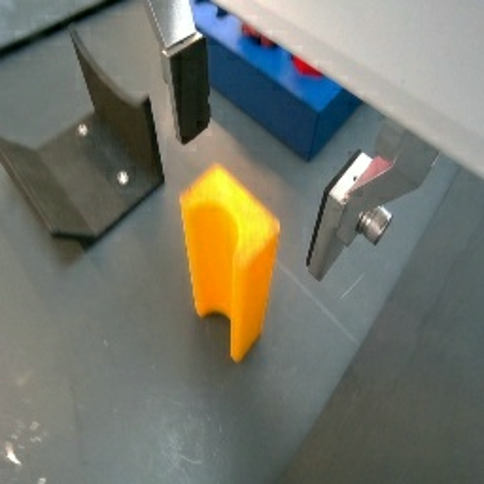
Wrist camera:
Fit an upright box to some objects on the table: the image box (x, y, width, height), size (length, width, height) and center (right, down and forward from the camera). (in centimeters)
1. orange plastic block: [180, 164, 100, 197], [4.9, 3.0, 10.0], [-0.8, 1.9, 19.1] cm

